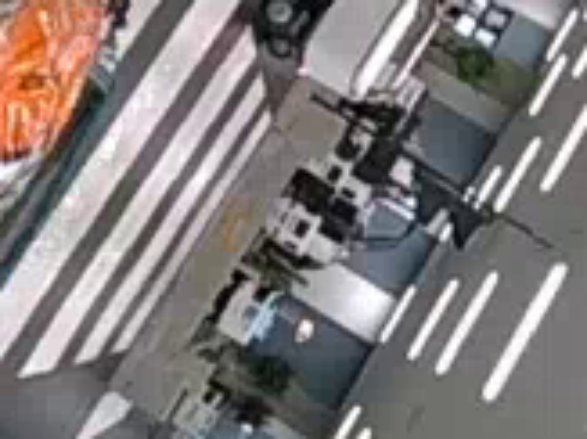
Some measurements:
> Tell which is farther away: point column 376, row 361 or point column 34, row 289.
Point column 376, row 361 is more distant.
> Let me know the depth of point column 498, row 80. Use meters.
The depth is 14.0 m.
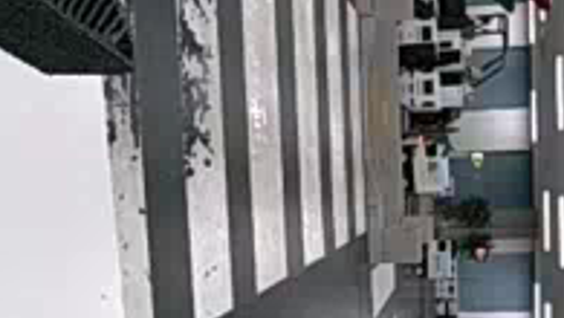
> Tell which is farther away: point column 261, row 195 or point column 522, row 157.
Point column 522, row 157 is more distant.
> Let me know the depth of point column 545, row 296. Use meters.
The depth is 10.3 m.
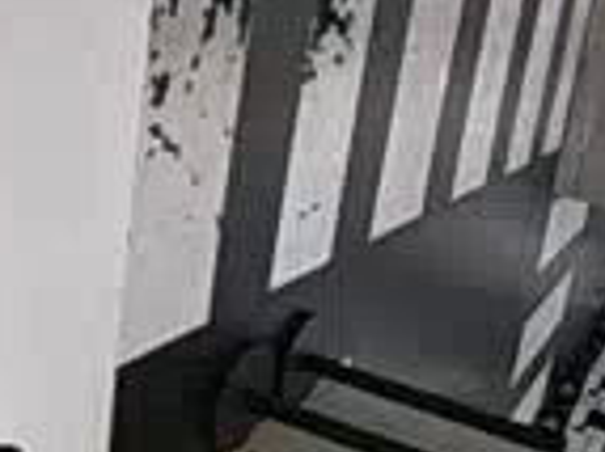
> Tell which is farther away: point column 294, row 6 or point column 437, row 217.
Point column 437, row 217 is more distant.
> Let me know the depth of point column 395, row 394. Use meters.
The depth is 2.8 m.
